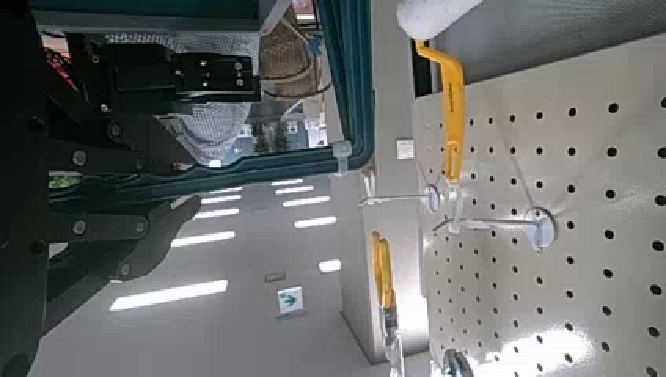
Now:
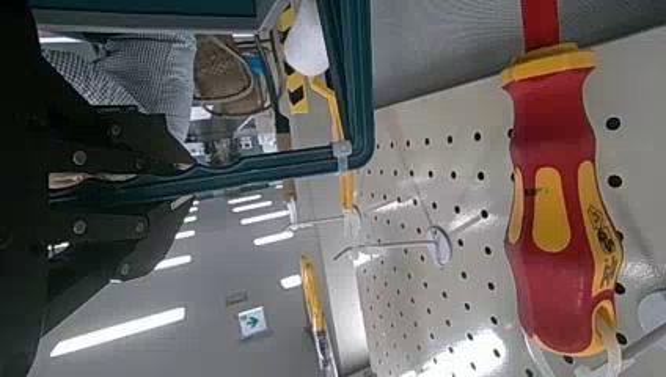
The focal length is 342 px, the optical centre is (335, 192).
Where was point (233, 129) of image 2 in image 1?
[281, 113]
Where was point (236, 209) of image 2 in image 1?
[279, 192]
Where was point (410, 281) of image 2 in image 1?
[495, 265]
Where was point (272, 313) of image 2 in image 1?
[309, 294]
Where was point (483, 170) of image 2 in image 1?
[615, 145]
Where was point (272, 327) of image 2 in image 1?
[308, 308]
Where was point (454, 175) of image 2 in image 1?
[573, 151]
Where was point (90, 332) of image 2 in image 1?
[142, 293]
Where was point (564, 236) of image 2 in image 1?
out of view
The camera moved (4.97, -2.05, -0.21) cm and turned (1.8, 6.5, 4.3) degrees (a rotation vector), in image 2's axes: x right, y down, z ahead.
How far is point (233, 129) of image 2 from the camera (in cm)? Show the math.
Same point in image 1: (281, 113)
Lens distortion: small
Corrected for the turn = (281, 113) rotated by (-1.8, -6.5, -4.3) degrees = (235, 128)
Disparity in x = 235 - 233 = 2 px, too small to triangulate
Depth ≈ 493.2 cm
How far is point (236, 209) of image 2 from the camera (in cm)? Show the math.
Same point in image 1: (279, 192)
Lens distortion: small
Corrected for the turn = (279, 192) rotated by (-1.8, -6.5, -4.3) degrees = (239, 209)
Disparity in x = 239 - 236 = 3 px, too small to triangulate
Depth ≈ 419.5 cm
